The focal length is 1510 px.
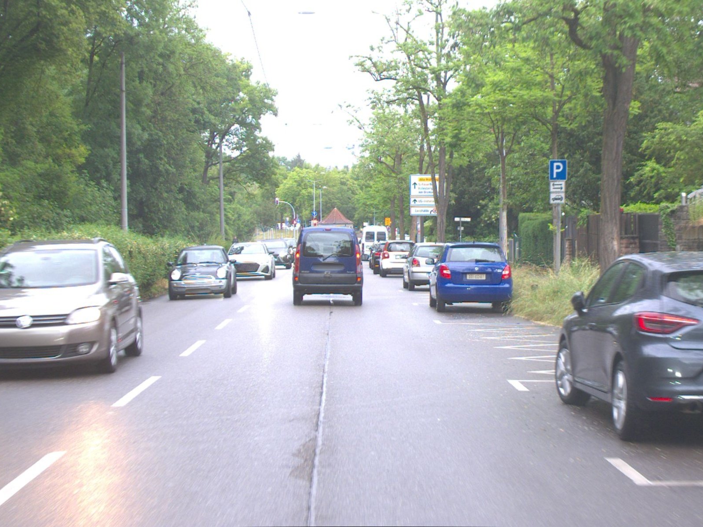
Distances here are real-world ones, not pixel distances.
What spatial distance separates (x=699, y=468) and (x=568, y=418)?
2713mm

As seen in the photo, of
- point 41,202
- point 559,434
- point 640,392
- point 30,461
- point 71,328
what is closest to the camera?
point 30,461

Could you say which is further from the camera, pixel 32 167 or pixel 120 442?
pixel 32 167

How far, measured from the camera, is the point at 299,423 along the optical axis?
12.4 metres

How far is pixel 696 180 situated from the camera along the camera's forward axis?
136ft

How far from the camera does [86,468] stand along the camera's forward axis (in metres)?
10.0

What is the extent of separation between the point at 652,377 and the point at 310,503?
136 inches

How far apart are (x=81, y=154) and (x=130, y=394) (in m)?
55.4

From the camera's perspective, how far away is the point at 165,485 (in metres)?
9.43

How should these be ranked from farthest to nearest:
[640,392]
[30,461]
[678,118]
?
1. [678,118]
2. [640,392]
3. [30,461]

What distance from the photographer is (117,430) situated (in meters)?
12.2

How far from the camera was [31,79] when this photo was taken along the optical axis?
171 ft

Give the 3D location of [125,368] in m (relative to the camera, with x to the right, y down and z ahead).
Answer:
(-2.67, 1.23, 17.81)

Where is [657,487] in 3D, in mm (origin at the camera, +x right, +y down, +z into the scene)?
(1936, 1408, 9507)

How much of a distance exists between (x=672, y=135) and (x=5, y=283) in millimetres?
27764

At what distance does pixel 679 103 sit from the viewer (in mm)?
51555

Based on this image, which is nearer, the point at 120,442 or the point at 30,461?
the point at 30,461

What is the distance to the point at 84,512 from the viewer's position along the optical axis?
27.7ft

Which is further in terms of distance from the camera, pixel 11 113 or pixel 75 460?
pixel 11 113

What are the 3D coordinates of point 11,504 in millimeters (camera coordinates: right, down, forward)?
(-1957, 1377, 8679)

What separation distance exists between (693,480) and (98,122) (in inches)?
2777

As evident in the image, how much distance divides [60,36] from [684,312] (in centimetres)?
4364

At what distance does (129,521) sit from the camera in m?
8.24
